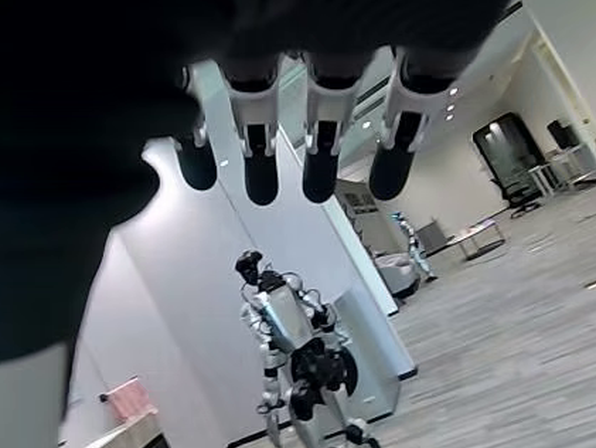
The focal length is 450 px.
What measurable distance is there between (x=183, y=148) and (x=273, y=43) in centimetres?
6.8

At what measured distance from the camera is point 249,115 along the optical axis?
15.0cm

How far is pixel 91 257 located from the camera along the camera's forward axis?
7.2 centimetres

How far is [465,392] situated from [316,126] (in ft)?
6.331

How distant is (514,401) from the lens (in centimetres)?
156.4

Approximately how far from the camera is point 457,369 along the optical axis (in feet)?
6.714

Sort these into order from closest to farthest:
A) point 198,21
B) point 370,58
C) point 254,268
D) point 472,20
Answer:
point 198,21
point 472,20
point 370,58
point 254,268

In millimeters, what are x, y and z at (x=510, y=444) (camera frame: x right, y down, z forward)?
(654, 680, 1355)

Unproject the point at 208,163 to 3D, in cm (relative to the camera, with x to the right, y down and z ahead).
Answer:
(-3.4, -2.3, 17.1)

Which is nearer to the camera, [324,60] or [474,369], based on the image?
[324,60]

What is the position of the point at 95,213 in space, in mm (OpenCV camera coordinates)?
(-32, -2, 67)

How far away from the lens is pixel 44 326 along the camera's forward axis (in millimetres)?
69

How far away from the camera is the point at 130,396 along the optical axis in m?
2.392

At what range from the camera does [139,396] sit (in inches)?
95.85

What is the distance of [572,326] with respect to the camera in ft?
6.115

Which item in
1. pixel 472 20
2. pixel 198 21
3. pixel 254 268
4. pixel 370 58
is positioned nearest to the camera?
pixel 198 21

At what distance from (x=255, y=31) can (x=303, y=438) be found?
139.8cm

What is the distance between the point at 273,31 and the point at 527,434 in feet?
5.281

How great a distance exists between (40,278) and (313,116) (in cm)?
11.6

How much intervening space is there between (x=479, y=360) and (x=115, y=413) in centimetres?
189.1

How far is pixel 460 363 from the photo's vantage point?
207.9 cm

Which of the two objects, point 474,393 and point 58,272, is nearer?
point 58,272
